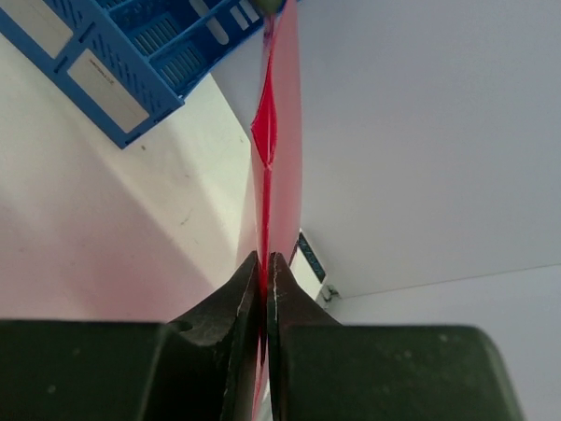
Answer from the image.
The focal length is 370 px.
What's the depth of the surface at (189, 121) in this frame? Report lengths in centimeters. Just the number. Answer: 57.0
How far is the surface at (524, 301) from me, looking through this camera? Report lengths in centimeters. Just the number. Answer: 53.3
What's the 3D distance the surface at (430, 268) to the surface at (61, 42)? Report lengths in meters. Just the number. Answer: 0.633
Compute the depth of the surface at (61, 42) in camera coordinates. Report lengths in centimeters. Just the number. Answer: 37.8
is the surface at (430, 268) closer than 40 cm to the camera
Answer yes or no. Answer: No
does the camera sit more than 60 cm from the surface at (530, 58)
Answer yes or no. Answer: No
